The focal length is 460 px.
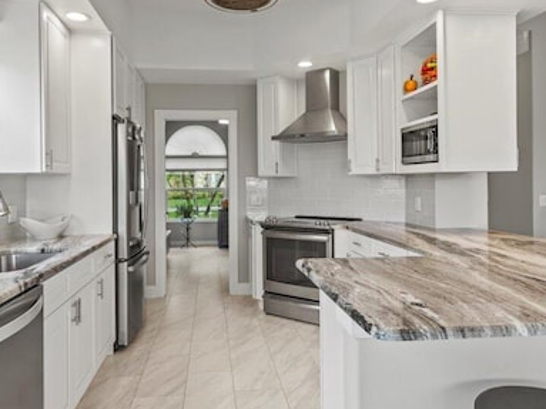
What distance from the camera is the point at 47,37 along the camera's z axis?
285cm

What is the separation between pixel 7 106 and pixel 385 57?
284cm

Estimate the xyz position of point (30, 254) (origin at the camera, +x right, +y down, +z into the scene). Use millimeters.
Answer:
(-1371, 281, 2524)

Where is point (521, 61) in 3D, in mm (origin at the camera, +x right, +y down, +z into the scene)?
(2278, -1316, 4270)

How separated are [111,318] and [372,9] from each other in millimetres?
2920

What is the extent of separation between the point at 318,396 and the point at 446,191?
70.4 inches

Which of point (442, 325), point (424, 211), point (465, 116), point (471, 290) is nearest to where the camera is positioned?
point (442, 325)

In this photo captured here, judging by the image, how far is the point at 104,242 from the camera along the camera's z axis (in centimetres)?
301

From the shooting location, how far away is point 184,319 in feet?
14.0

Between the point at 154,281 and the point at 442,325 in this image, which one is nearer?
the point at 442,325

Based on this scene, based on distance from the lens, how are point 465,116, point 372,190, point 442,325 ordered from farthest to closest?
point 372,190 > point 465,116 > point 442,325

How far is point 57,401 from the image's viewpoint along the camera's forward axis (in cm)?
217

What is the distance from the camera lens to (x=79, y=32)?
3.31 metres

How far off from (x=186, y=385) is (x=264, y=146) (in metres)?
2.73

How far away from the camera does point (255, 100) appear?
5208mm

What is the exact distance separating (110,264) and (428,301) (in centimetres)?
250

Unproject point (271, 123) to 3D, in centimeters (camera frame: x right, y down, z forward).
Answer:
(-2, -88, 488)

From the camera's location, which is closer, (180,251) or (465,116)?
(465,116)

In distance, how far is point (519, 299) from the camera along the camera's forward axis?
4.36 ft

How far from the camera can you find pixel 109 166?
3.32m

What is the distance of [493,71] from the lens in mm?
3021

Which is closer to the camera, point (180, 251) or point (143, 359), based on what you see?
point (143, 359)

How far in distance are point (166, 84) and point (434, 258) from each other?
3886mm
